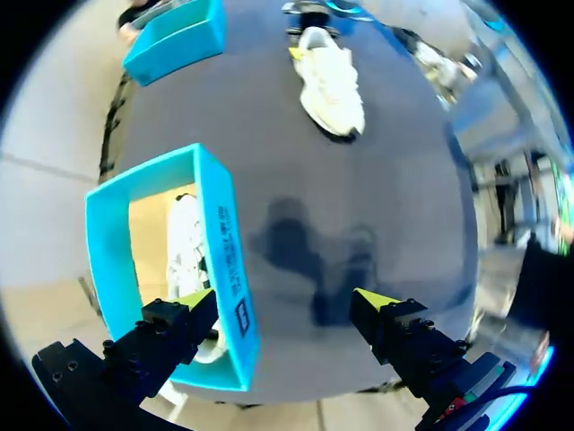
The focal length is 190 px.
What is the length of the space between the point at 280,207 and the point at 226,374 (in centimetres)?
32.7

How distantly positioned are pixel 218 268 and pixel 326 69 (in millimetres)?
385

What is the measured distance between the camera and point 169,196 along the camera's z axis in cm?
35.2

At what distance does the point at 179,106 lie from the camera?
0.37 metres

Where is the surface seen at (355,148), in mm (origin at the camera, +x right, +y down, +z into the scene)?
(145, -148, 355)

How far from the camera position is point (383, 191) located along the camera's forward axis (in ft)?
1.15

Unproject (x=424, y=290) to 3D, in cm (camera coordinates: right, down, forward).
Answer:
(33.1, 16.7, 33.9)

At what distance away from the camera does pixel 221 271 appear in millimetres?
234

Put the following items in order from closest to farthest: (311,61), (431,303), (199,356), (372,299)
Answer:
1. (372,299)
2. (199,356)
3. (311,61)
4. (431,303)

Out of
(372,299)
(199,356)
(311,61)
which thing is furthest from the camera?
(311,61)

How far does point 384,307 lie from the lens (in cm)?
7.4

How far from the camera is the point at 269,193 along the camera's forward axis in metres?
0.35

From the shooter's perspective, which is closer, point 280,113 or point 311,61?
point 311,61

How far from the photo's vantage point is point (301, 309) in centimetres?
34.4

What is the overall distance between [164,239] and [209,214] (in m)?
0.21

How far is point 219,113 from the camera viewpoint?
0.36m

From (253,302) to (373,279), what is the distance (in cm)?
24.5

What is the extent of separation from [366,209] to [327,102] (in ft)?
0.72

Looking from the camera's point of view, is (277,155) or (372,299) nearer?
(372,299)

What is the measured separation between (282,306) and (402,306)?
310mm

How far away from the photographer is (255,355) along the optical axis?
284 mm

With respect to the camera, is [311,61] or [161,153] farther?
[161,153]

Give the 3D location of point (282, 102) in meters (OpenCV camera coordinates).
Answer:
(-0.008, -0.259, 0.363)
